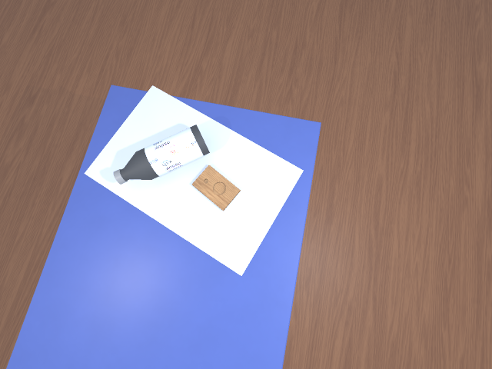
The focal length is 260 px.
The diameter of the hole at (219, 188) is 1.1 in.
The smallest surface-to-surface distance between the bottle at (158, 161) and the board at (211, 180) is 0.9 in.
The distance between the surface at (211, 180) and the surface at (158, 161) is 4.5 in.
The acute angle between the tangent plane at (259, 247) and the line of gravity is 86 deg.
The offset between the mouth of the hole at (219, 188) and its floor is 0.2 in.
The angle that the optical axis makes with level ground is 77 deg.
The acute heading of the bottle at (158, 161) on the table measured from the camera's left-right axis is 26 deg.
